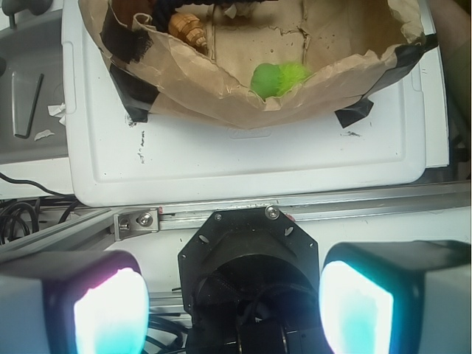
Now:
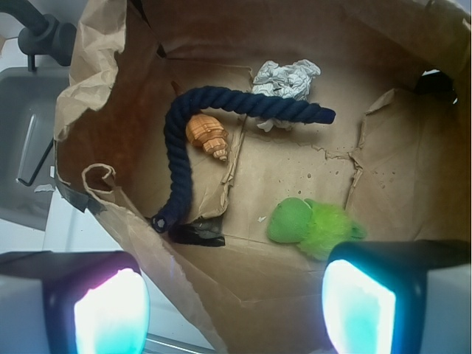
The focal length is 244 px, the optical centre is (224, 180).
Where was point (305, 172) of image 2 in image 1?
[268, 49]
